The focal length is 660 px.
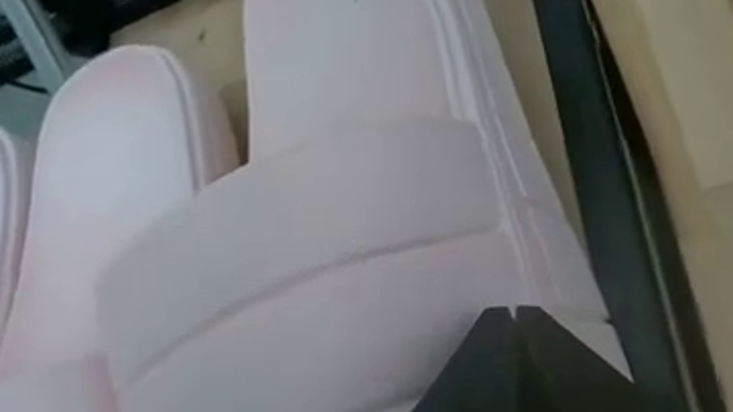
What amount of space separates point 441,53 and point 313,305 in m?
0.07

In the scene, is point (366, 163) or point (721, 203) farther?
point (721, 203)

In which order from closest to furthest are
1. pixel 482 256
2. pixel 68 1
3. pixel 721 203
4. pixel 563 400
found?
pixel 563 400 < pixel 482 256 < pixel 721 203 < pixel 68 1

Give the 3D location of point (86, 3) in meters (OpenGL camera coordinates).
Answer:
(-0.217, 0.160, -0.548)

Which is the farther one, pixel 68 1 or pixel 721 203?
pixel 68 1

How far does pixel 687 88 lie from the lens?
318 mm

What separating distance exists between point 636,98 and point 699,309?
11.7 centimetres

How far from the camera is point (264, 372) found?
13.4 cm

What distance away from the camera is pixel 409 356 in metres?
0.12

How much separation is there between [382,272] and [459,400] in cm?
6.2

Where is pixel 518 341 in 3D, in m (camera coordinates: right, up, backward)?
(0.021, -0.019, -0.087)

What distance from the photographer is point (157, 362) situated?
150mm

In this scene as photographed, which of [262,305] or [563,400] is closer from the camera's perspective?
[563,400]

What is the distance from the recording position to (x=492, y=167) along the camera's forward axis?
144 millimetres

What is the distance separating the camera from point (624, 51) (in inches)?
13.47

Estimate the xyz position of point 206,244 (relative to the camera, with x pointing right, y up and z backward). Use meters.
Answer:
(-0.035, -0.009, -0.152)

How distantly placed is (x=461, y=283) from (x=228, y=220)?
0.06 m

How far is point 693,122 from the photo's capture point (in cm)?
30.9

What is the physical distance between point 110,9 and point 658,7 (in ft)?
1.44

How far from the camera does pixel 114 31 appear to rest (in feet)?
1.93

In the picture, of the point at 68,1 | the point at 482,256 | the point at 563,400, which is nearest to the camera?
the point at 563,400

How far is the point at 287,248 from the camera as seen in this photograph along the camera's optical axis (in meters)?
0.14

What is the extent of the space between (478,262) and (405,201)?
0.066 ft
